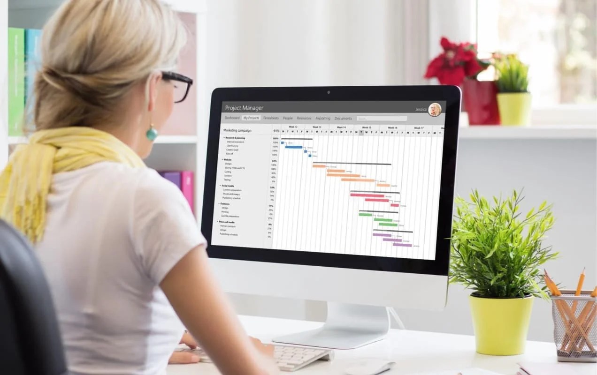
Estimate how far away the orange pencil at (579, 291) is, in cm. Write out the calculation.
Edge pixels: (584, 269), (573, 308)
Actual span across the view ≈ 6.7 cm
Apparent span = √((584 - 573)² + (308 - 269)²) = 41 px
Focal length ≈ 1510 px
Depth = focal length × actual span / apparent span = 1510 × 6.7 / 41 = 246.8 cm
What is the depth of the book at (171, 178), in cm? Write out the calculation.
Edge pixels: (159, 172), (181, 187)
Actual span across the view ≈ 6.0 cm
Apparent span = √((181 - 159)² + (187 - 172)²) = 27 px
Depth = focal length × actual span / apparent span = 1510 × 6.0 / 27 = 335.6 cm
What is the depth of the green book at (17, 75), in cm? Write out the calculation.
Edge pixels: (16, 28), (16, 136)
Actual span across the view ≈ 21.5 cm
Apparent span = 136 - 28 = 108 px
Depth = focal length × actual span / apparent span = 1510 × 21.5 / 108 = 300.6 cm
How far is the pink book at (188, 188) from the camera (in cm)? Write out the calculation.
Edge pixels: (191, 171), (192, 211)
Actual span across the view ≈ 9.1 cm
Apparent span = √((192 - 191)² + (211 - 171)²) = 40 px
Depth = focal length × actual span / apparent span = 1510 × 9.1 / 40 = 343.5 cm
